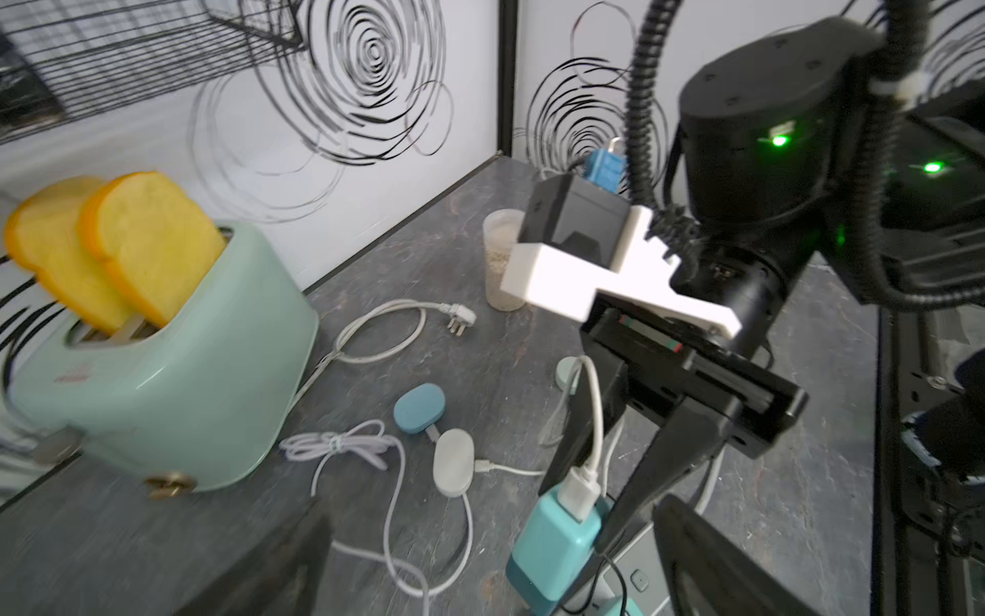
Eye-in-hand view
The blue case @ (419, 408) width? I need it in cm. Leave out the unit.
5.9

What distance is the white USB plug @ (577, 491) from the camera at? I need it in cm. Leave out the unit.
15.0

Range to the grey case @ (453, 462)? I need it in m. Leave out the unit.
0.349

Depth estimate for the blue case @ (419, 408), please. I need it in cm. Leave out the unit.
38.8

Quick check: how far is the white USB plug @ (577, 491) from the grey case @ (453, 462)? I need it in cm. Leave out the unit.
22.4

